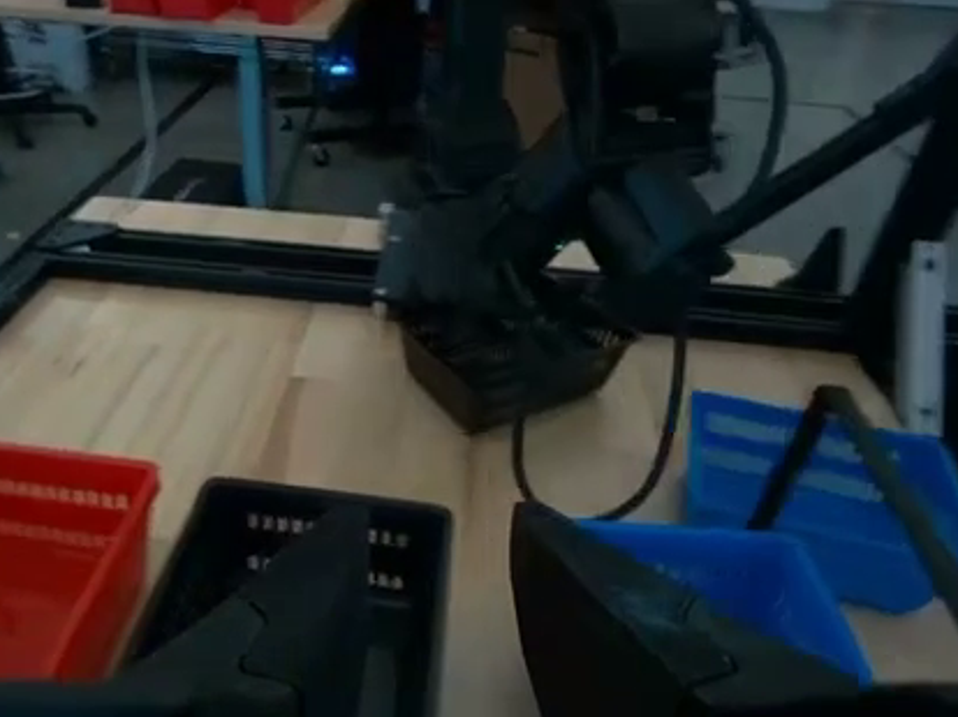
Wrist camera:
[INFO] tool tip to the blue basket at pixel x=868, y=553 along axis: 257 millimeters
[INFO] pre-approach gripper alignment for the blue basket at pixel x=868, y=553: 253 millimeters to the right; 154 millimeters down
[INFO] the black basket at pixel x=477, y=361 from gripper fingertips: 406 millimeters
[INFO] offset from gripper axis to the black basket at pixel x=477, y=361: 53 millimeters to the right; 86 millimeters down
